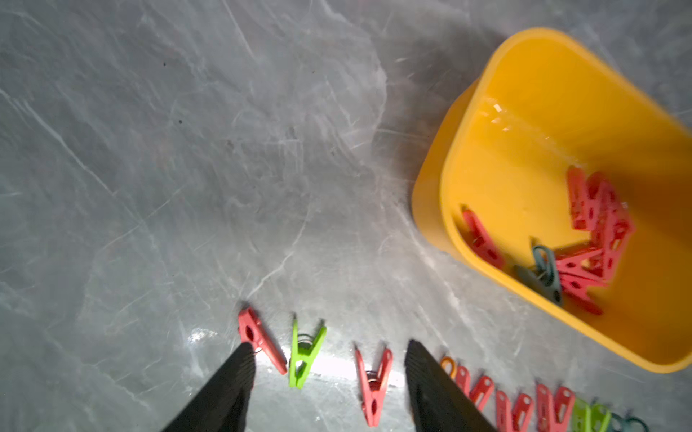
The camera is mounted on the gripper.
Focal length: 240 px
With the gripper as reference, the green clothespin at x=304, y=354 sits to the left.
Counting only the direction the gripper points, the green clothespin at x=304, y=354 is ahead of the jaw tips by 2.4 in.
